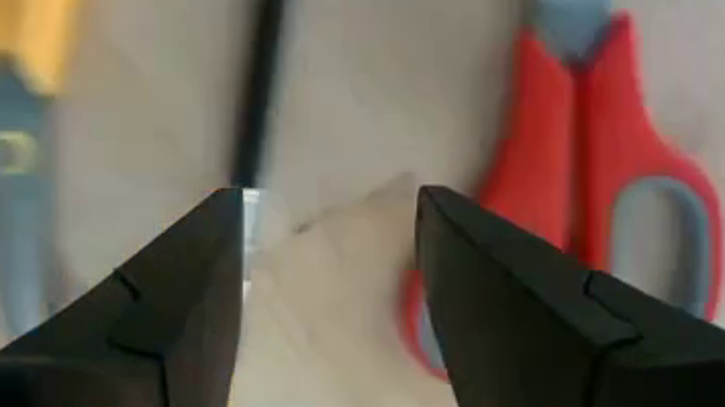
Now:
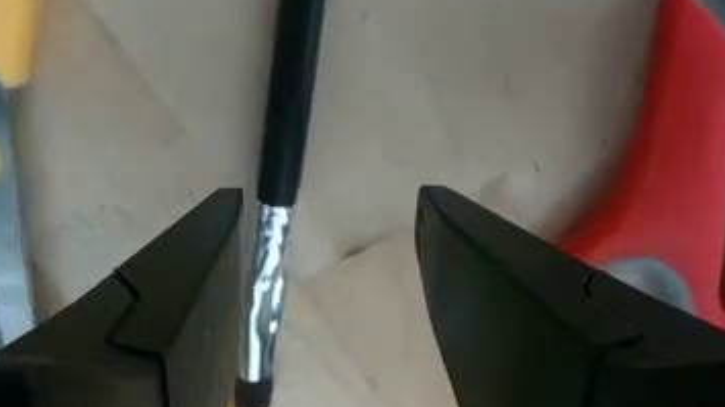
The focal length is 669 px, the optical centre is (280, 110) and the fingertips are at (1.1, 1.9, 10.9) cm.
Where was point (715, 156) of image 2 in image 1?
[553, 151]
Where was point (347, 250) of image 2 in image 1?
[298, 226]
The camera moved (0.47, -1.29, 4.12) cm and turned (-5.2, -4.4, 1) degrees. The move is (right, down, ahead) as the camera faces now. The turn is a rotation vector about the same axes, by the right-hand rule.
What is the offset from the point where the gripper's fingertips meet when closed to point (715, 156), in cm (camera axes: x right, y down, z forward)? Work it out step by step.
Same point in image 1: (553, 151)
Lens distortion: small
Without the rotation = (553, 151) rotated by (5.2, 4.4, -1) degrees = (615, 85)
Shift in x = 615 - 715 = -100 px
Pixels from centre = 615 - 280 = 335 px
Depth = (focal length · move right - pixels from centre · move ahead) / shift = (669 · 0.47 - 335 · 4.12) / (-100) = (314.43 - 1380.2) / (-100) = -1065.77 / (-100) = 10.7 cm
Right of the camera = (x - centre x) · depth / focal length = (715 - 280) · 10.7 / 669 = 7.0 cm
Down from the camera = (y - centre y) · depth / focal length = (156 - 110) · 10.7 / 669 = 0.7 cm
From the fingertips = (right, down, depth) - fingertips = (7.0, 0.7, 10.7) - (1.1, 1.9, 10.9) = (5.9, -1.2, -0.2) cm
Would the fingertips close on that exact spot? no
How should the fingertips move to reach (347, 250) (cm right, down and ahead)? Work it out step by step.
Same point in image 1: (298, 226)
Lens distortion: small
Without the rotation = (298, 226) rotated by (5.2, 4.4, -1) degrees = (351, 164)
Shift in y = 164 - 250 = -86 px
Pixels from centre = 164 - 110 = 54 px
Depth = (focal length · move down - pixels from centre · move ahead) / shift = (669 · (-1.29) - 54 · 4.12) / (-86) = (-863.01 - 222.48) / (-86) = -1085.49 / (-86) = 12.6 cm
Right of the camera = (x - centre x) · depth / focal length = (347 - 280) · 12.6 / 669 = 1.3 cm
Down from the camera = (y - centre y) · depth / focal length = (250 - 110) · 12.6 / 669 = 2.6 cm
From the fingertips = (right, down, depth) - fingertips = (1.3, 2.6, 12.6) - (1.1, 1.9, 10.9) = (0.2, 0.7, 1.7) cm
Would the fingertips close on that exact spot? maybe
